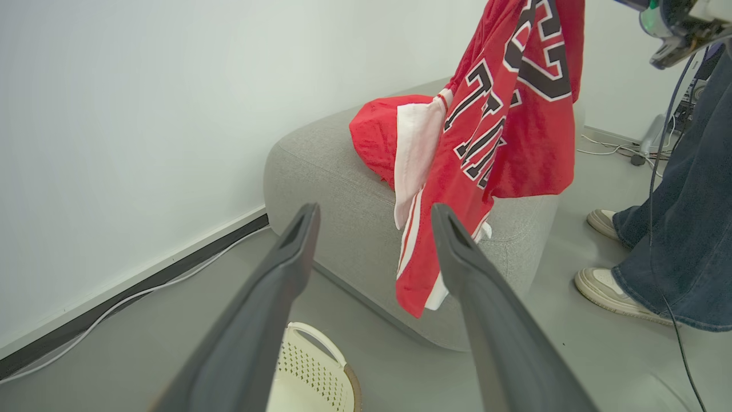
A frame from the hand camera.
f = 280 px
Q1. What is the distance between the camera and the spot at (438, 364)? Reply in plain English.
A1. About 49.5 cm from the camera.

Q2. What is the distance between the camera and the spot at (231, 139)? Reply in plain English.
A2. About 60.6 cm from the camera.

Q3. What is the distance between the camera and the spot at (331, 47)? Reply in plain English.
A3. About 70.7 cm from the camera.

